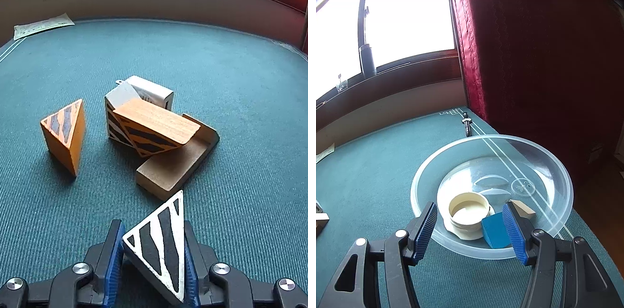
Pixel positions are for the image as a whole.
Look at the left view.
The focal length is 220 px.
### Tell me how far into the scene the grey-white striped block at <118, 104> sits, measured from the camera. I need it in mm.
It's roughly 162 millimetres from the lens.

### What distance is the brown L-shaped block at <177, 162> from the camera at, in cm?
Estimated at 15.4 centimetres.

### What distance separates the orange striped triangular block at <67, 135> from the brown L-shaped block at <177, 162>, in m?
Close to 0.078 metres.

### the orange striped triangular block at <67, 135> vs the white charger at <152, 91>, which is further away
The white charger is the more distant one.

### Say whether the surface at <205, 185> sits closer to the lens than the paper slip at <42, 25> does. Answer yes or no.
yes

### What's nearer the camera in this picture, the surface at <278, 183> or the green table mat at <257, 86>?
The surface at <278, 183> sits closer.

